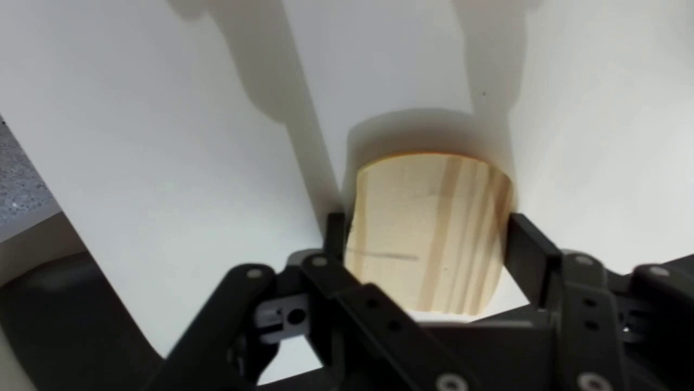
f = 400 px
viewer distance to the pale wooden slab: 15.3 cm
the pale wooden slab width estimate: 6.2 cm
